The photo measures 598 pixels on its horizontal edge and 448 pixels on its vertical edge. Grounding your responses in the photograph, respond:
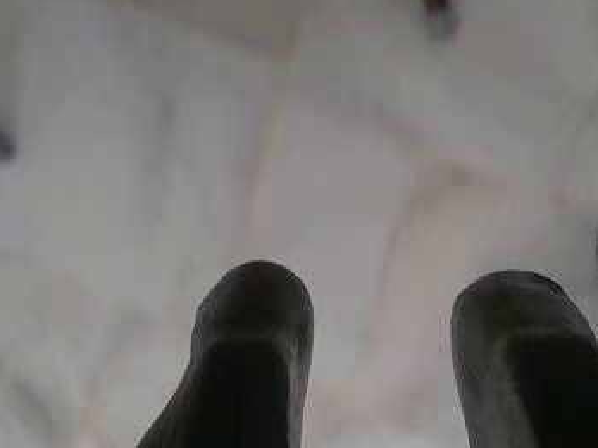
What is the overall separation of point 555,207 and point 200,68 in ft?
1.169

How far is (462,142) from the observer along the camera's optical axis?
61.7cm

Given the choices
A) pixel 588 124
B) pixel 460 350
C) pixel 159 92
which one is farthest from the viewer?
pixel 159 92

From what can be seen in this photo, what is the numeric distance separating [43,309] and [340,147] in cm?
36.2

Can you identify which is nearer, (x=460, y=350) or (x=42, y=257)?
(x=460, y=350)

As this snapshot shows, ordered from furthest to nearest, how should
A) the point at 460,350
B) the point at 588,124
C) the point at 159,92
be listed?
1. the point at 159,92
2. the point at 588,124
3. the point at 460,350

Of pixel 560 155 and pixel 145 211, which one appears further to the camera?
pixel 145 211

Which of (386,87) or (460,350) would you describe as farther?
(386,87)

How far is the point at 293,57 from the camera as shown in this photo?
25.74 inches

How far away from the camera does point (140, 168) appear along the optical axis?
0.701 m

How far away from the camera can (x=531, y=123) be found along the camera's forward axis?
23.66 inches

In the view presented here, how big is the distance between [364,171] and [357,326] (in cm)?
14.5

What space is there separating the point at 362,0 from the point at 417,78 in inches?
3.42

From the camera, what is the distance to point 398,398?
637mm

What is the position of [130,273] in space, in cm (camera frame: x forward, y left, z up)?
(71.0, 17.1, -5.0)

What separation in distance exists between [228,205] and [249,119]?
0.278 ft

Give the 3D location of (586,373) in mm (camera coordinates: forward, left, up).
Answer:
(69, -30, -15)

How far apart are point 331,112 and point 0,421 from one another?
49.7cm

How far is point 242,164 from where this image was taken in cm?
67.1

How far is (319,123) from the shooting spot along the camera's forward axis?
649 millimetres

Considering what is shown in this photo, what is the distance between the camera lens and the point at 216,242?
0.681 m

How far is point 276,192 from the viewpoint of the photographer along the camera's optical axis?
66.3cm

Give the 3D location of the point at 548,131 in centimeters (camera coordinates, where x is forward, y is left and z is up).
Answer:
(59.8, -21.8, 8.1)
